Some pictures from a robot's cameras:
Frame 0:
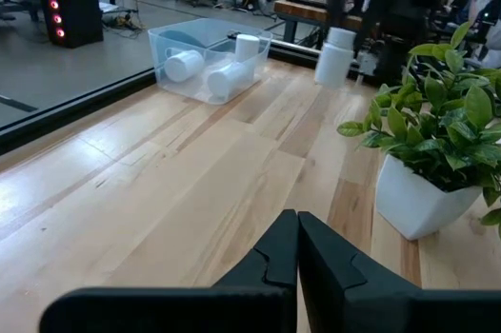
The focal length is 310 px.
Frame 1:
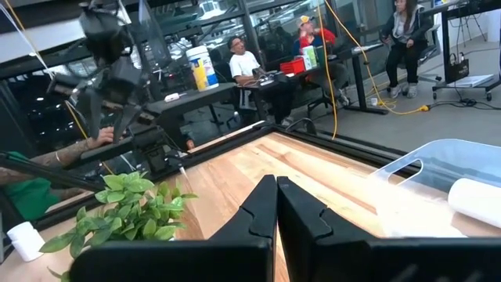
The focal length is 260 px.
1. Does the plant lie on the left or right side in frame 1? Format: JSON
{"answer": "left"}
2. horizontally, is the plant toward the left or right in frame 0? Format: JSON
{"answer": "right"}
